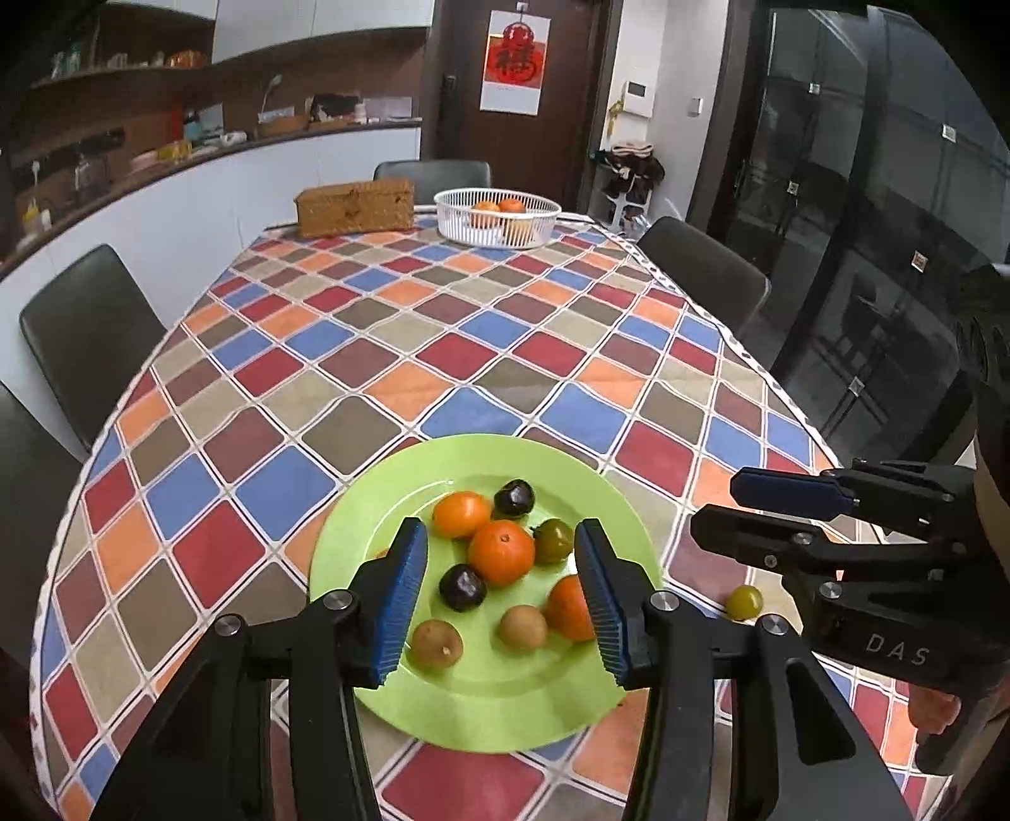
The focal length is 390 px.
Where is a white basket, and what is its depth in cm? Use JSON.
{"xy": [464, 209], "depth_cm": 62.9}
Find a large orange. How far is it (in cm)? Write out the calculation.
Location: (500, 551)
Edge pixels: (478, 528), (524, 575)
Span in the image = √((524 − 478)² + (575 − 528)²) = 66 px
Actual span ≈ 4.0 cm
Distance = focal length × actual span / span in the image = 390 × 4.0 / 66 = 23.6 cm
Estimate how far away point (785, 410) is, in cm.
41.6
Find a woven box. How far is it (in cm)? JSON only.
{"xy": [355, 206], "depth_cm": 66.4}
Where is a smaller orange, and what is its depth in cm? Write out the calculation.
Location: (461, 513)
Edge pixels: (431, 517), (491, 513)
Span in the image = √((491 − 431)² + (517 − 513)²) = 60 px
Actual span ≈ 3.8 cm
Distance = focal length × actual span / span in the image = 390 × 3.8 / 60 = 24.7 cm
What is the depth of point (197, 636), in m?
0.171
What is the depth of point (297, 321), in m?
0.441
